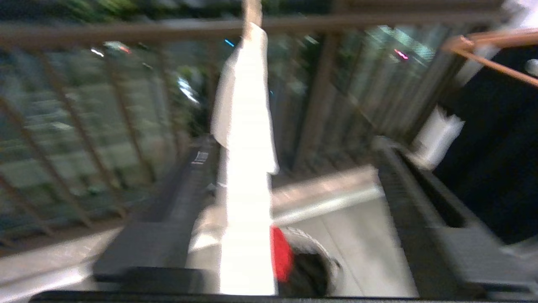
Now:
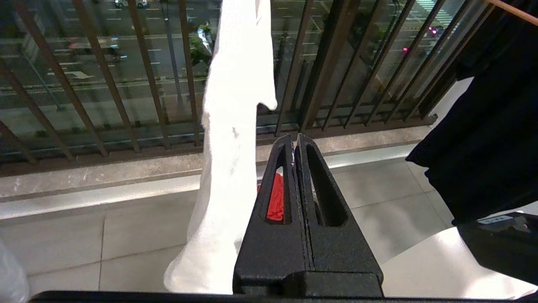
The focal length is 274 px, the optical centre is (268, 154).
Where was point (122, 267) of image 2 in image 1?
out of view
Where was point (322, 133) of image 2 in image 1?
[312, 174]
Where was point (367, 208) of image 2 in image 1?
[368, 245]
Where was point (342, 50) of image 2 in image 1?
[325, 94]
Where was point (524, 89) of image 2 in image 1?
[510, 123]
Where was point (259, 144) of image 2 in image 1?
hidden
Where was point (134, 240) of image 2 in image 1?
out of view
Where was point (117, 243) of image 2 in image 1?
out of view
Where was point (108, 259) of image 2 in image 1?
out of view
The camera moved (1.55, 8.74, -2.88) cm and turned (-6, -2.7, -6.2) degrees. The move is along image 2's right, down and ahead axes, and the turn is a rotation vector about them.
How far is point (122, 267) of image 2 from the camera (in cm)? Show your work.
In image 1: out of view, so can't triangulate
Estimated depth ~ 119.9 cm
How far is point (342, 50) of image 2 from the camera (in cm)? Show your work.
In image 1: (325, 94)
Lens distortion: small
With the camera's turn undone = (325, 94) rotated by (6, 2.7, 6.2) degrees = (348, 70)
Disparity in y = 70 - 50 = 20 px
Pixels from centre = 70 - 154 = -84 px
Depth = (focal length * move down - pixels from centre * move ahead) / disparity = (274 * 8.74 - (-84) * (-2.88)) / 20 = (2394.76 - 241.92) / 20 = 2152.84 / 20 = 107.6 cm
